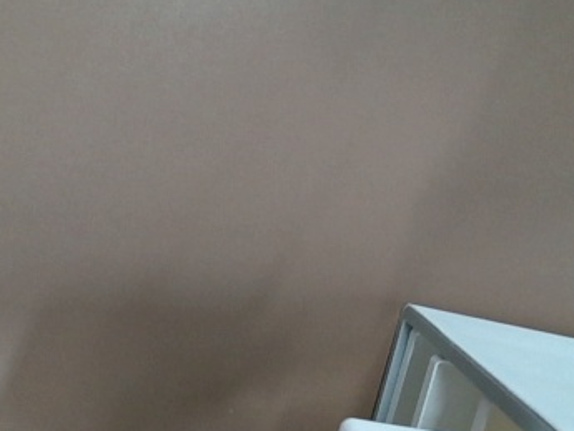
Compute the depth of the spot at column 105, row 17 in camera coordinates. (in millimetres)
431 mm
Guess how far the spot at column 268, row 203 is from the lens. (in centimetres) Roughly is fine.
46 cm
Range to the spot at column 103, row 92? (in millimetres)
437 mm
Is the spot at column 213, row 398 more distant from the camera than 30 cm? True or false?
True
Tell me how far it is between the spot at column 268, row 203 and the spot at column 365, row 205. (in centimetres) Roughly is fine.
7 cm
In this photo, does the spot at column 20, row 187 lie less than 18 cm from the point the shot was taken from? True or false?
False
